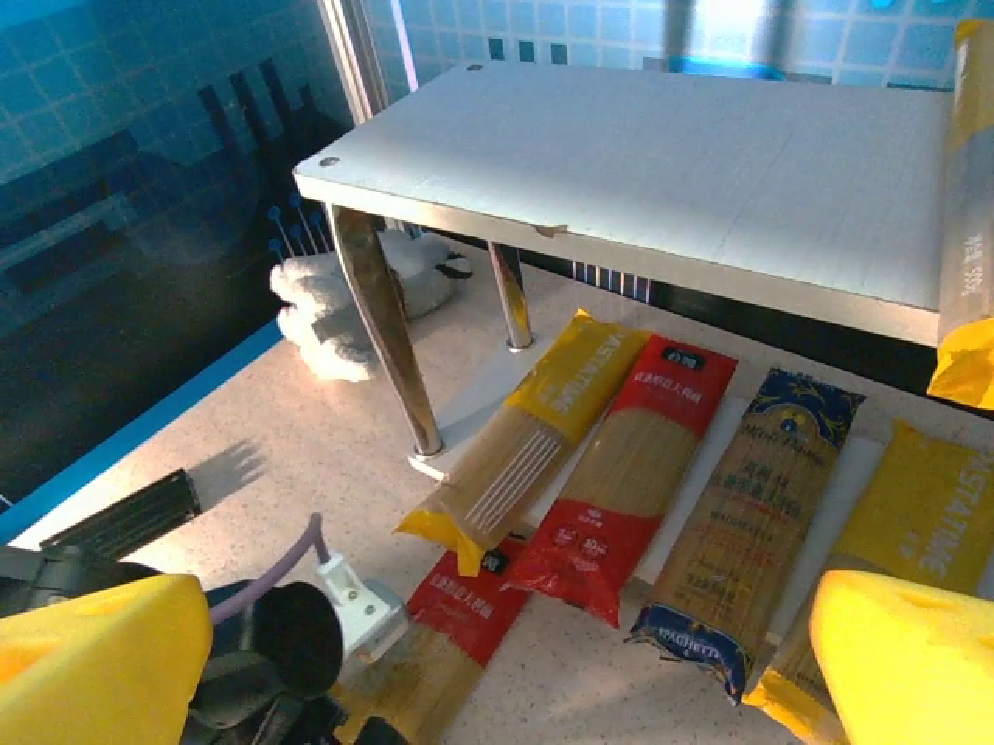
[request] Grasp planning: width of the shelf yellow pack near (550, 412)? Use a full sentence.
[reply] The true width of the shelf yellow pack near (550, 412) is 0.074m.
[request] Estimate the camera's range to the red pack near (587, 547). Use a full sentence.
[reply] Seen from the camera, the red pack near (587, 547) lies at a depth of 0.437m.
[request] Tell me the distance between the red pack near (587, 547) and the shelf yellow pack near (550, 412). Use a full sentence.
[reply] Measured point to point, the red pack near (587, 547) and the shelf yellow pack near (550, 412) are 0.140m apart.
